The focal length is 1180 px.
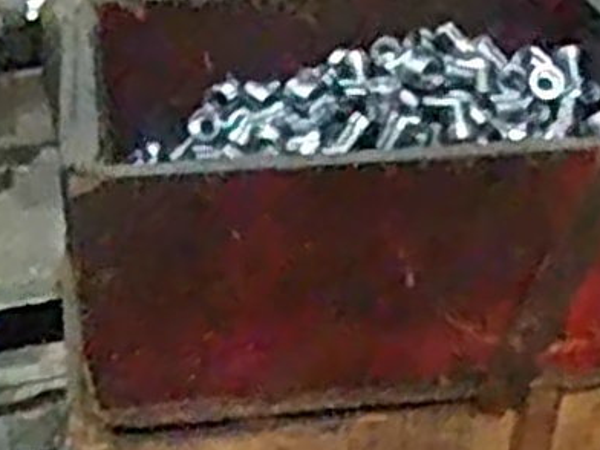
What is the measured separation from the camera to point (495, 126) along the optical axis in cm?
71.7

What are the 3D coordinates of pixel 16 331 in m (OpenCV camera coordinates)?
(-0.255, 0.096, 1.049)

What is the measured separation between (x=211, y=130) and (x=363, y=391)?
20.1 centimetres

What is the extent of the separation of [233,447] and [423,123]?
0.221 metres

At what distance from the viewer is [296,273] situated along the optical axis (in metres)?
0.611

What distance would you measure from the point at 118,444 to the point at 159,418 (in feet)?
0.097

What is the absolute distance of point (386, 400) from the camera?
0.657 meters

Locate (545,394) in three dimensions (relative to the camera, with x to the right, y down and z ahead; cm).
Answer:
(13.9, 9.7, 68.4)

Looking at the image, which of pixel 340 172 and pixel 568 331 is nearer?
pixel 340 172

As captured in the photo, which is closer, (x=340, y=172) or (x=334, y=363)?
(x=340, y=172)

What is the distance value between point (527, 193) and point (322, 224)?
0.103m

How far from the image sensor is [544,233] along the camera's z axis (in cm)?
62.1

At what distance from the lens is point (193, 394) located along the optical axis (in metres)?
0.636

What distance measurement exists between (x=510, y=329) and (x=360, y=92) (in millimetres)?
169

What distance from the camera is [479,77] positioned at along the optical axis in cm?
73.5

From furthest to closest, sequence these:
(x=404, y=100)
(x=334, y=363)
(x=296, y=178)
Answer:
(x=404, y=100) → (x=334, y=363) → (x=296, y=178)

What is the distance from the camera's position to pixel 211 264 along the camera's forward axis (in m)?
0.598

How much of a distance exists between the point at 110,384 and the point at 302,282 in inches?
4.57

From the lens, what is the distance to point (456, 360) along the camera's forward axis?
656 mm

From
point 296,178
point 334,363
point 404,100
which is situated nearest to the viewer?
point 296,178

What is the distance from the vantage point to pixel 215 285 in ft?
1.986

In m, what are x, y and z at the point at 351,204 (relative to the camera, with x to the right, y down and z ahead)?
(0.025, -0.010, 0.592)

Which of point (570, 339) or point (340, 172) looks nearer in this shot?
point (340, 172)
